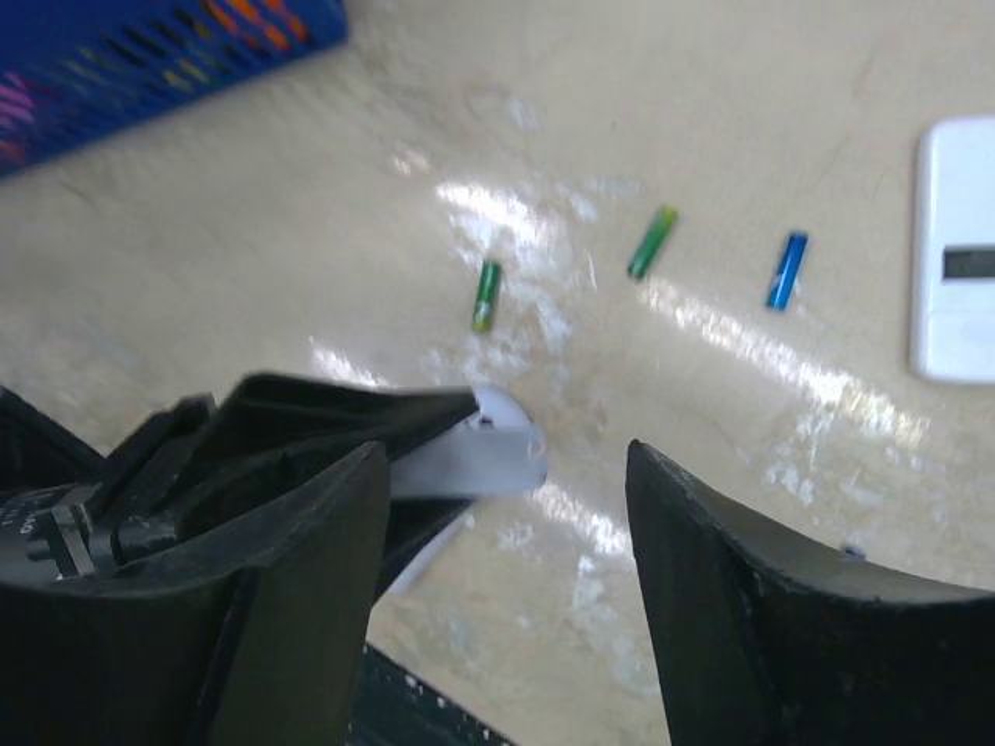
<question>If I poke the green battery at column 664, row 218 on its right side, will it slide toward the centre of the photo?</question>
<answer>Yes</answer>
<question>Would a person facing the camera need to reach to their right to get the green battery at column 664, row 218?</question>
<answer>No</answer>
